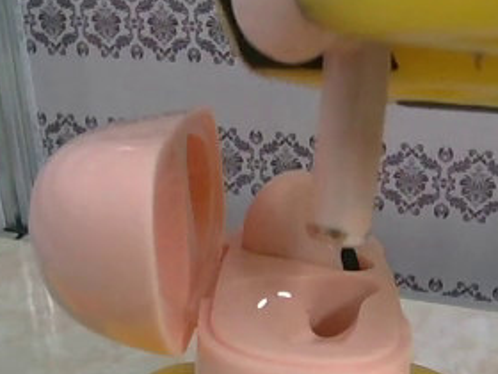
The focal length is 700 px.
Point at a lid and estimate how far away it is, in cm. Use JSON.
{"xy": [128, 200], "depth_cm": 6.1}
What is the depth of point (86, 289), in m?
0.06
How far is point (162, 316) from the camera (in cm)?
6.3
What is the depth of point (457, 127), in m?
0.61
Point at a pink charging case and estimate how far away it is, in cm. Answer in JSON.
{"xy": [303, 369], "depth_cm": 5.7}
